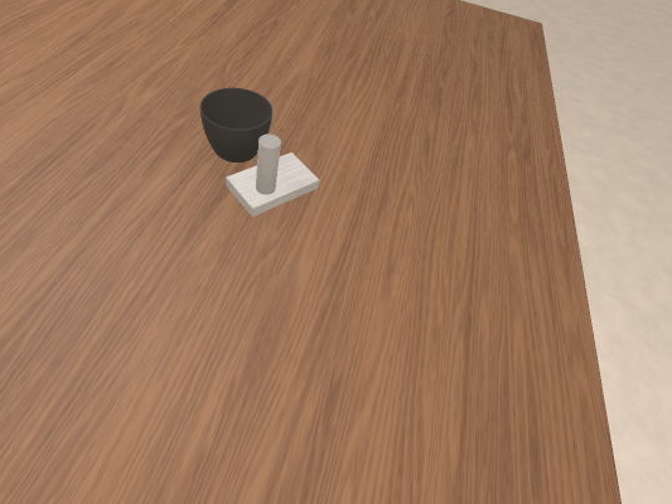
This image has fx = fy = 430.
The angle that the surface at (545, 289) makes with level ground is 0°.
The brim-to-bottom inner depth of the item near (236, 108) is 35 mm.
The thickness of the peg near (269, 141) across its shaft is 15 mm.
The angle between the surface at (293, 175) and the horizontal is 0°.
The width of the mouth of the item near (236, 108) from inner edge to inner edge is 53 mm.
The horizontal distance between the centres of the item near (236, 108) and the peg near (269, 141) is 59 mm.
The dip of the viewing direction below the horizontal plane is 51°.
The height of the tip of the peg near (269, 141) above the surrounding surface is 44 mm.
